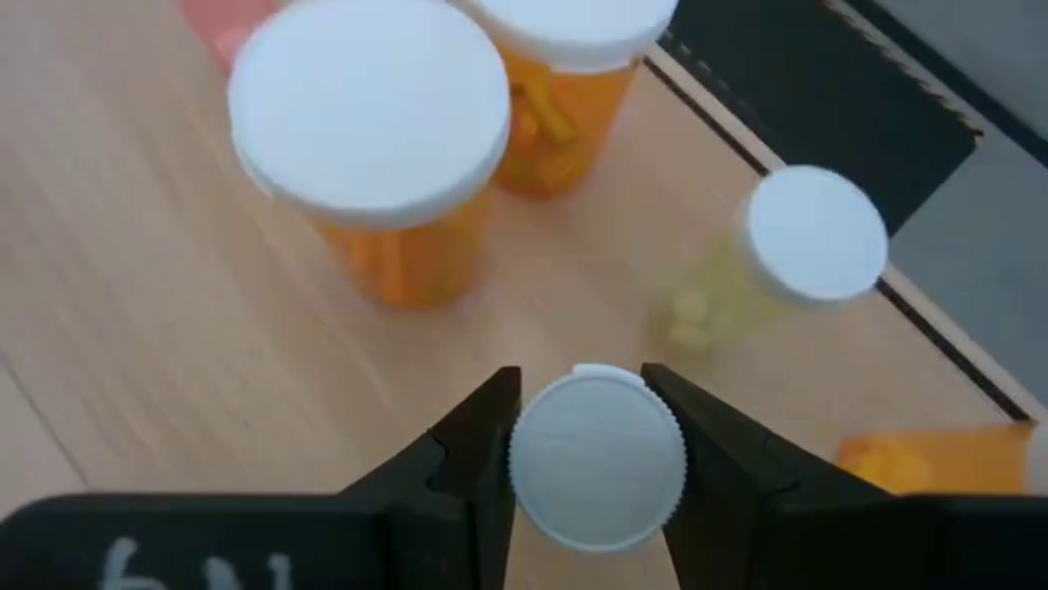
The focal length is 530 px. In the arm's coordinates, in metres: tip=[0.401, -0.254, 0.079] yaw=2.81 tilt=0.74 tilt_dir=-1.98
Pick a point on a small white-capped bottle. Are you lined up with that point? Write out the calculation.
Small white-capped bottle: pixel (598, 456)
Going straight down, the gripper lands at: (582, 387)
Error right in the image ≈ -0.002 m
Error up in the image ≈ -0.016 m
Image right, in the arm's axes = (cos(yaw), sin(yaw)) = (cos(2.81), sin(2.81)) = (-0.946, 0.326)
Image up, in the arm's axes = (-sin(yaw), cos(yaw)) = (-0.326, -0.946)
Move = error right × image right + error up × image up = -0.002 × (-0.946, 0.326) + (-0.016) × (-0.326, -0.946) = (0.007, 0.014) m
Goal = tip + move = (0.401, -0.254) + (0.007, 0.014) = (0.408, -0.240) m
Length of the move = √(0.007² + 0.014²) = 0.016 m
Lined up (within 0.02 m)? 0.016 < 0.02, so yes
